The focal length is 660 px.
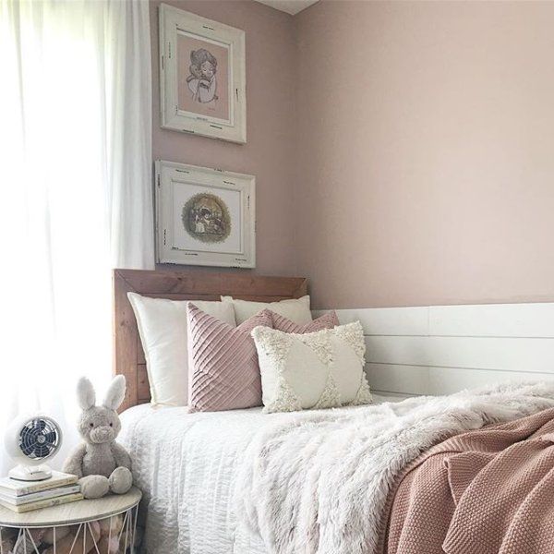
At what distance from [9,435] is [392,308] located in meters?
1.61

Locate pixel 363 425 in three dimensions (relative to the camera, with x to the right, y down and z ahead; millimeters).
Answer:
(217, 373, 1665)

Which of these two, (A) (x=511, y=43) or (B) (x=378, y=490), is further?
(A) (x=511, y=43)

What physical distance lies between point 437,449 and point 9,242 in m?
1.76

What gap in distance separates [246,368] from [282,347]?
0.53ft

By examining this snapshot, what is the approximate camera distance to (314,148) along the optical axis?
3.37 meters

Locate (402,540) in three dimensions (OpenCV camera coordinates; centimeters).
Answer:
(23, 49, 122)

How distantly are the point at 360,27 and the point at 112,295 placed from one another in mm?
1707

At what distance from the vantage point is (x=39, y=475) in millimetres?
2072

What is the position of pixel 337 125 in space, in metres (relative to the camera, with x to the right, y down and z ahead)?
(0.30, -0.74, 3.24)

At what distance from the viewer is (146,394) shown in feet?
8.84

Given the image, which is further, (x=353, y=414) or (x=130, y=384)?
(x=130, y=384)

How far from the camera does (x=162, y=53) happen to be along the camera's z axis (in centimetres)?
296

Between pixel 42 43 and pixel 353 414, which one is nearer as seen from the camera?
pixel 353 414

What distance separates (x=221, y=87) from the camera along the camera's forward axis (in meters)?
3.16

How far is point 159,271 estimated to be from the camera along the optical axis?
2768 mm

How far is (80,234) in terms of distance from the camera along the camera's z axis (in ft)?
8.64

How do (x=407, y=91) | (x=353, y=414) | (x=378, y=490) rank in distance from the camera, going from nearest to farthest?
1. (x=378, y=490)
2. (x=353, y=414)
3. (x=407, y=91)

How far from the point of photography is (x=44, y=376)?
2.49 meters

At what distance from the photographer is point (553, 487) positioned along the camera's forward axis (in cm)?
114

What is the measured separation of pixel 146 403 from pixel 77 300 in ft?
1.63

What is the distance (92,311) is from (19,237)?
15.9 inches

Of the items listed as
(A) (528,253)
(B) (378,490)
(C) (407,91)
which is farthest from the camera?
(C) (407,91)
